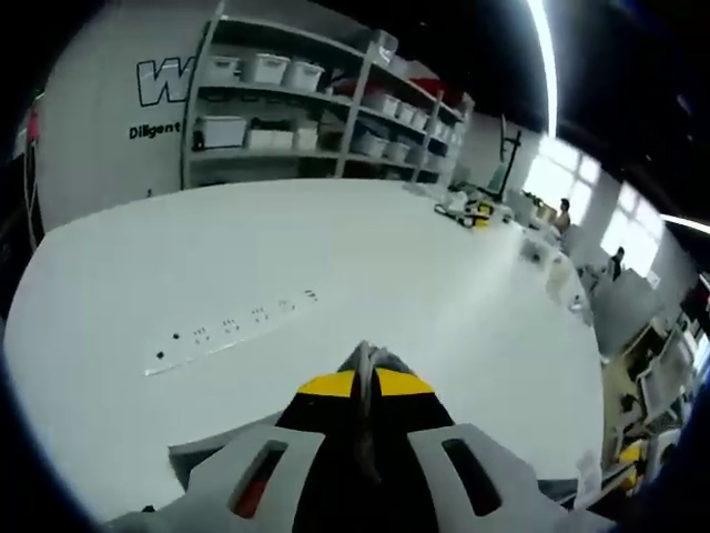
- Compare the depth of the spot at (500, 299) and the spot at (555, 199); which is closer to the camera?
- The nearer one is the spot at (500, 299).
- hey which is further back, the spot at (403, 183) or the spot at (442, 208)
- Looks like the spot at (403, 183).
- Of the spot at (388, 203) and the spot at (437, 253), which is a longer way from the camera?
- The spot at (388, 203).
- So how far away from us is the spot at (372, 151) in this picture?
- That's 258.1 centimeters.
